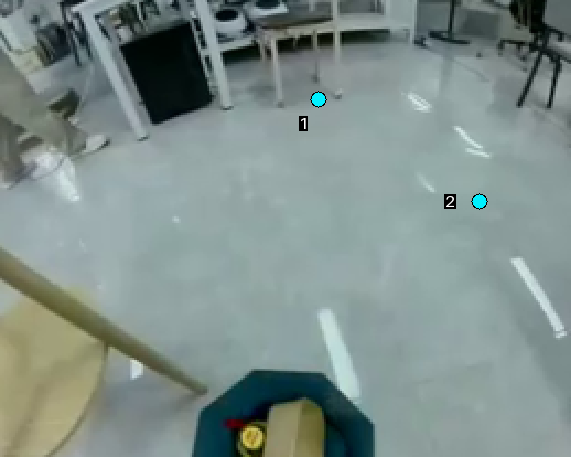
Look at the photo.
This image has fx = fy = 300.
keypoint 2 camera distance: 102.7 centimeters
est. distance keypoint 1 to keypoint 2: 92.3 centimeters
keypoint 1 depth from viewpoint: 158.2 centimeters
